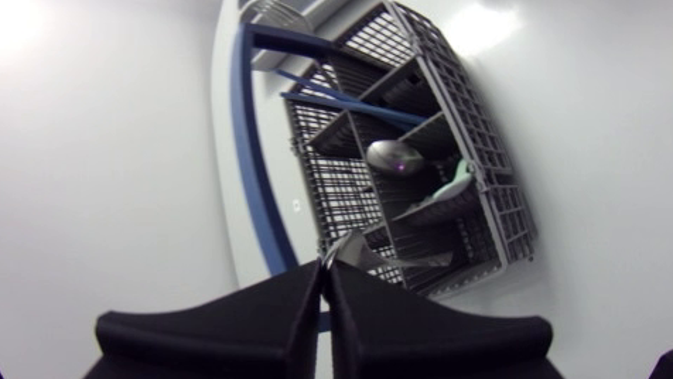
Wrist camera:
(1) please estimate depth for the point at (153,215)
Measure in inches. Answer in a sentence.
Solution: The point at (153,215) appears at a camera distance of 23.4 inches.
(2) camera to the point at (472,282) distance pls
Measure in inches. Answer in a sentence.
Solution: The distance between the lens and the point at (472,282) is 7.1 inches.
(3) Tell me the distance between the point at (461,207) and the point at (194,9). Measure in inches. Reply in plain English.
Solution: Straight-line distance, the point at (461,207) to the point at (194,9): 41.2 inches.
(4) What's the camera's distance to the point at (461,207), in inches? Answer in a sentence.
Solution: Judging by eye, the point at (461,207) is 8.7 inches from the camera.
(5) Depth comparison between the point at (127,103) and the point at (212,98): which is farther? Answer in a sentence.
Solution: Depth comparison of the point at (127,103) and the point at (212,98): the farther is the point at (212,98).
